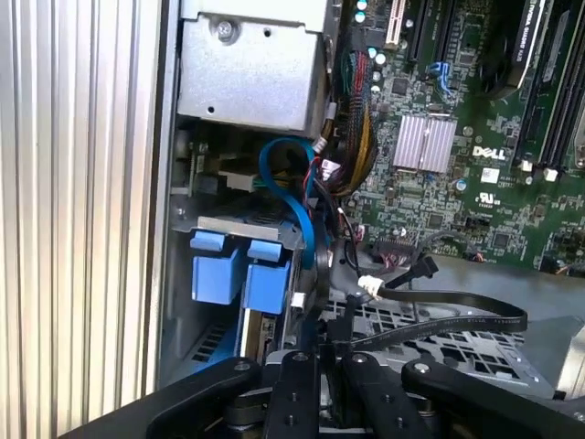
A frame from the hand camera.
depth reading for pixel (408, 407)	8.2 cm
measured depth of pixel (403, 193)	30.9 cm
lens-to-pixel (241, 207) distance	23.2 cm
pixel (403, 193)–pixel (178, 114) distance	20.3 cm
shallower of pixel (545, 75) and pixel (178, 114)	Pixel (178, 114)
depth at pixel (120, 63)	16.3 cm
